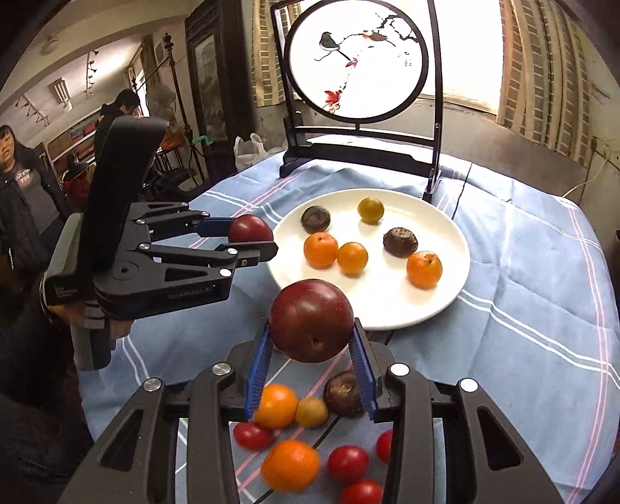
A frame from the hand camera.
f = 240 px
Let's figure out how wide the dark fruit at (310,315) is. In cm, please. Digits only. 3.9
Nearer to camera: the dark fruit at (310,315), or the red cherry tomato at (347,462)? dark fruit
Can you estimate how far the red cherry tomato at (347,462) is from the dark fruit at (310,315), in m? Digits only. 0.124
